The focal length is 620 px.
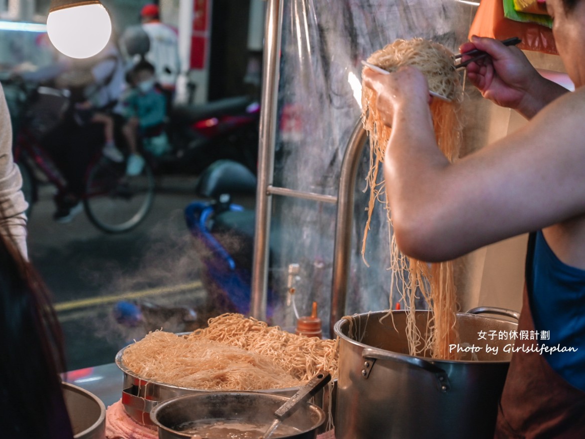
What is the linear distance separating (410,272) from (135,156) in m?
10.7

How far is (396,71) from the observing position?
1.80m

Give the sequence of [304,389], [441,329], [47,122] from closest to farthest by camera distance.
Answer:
1. [304,389]
2. [441,329]
3. [47,122]

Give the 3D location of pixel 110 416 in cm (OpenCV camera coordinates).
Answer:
(-66, 71, 223)

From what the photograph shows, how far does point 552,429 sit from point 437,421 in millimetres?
382

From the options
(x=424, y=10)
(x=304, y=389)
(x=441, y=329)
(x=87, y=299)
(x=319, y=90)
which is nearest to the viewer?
(x=304, y=389)

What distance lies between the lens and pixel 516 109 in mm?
2095

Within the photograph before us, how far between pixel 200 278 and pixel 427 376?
7349 mm

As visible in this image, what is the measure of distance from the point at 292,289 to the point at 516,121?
4.74ft

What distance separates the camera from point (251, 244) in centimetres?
883

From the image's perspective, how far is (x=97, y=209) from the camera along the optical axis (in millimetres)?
11009

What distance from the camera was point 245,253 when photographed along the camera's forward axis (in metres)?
8.38

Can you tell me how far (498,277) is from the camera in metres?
3.30

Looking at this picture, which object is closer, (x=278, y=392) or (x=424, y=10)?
(x=278, y=392)

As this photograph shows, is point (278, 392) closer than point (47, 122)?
Yes

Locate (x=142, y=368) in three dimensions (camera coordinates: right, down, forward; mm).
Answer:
(-538, 537, 2231)

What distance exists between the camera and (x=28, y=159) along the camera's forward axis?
9.66 metres

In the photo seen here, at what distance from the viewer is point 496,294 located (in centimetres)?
331

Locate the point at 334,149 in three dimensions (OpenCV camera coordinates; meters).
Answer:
(0.27, -0.44, 3.87)

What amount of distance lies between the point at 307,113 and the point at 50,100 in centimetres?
841

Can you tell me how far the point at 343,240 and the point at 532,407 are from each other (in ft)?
4.89

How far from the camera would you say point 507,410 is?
1.61 metres
